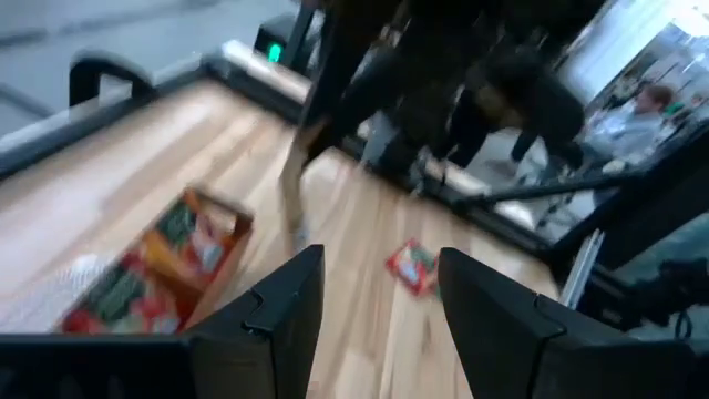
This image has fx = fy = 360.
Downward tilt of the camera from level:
36°
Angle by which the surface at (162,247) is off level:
29°
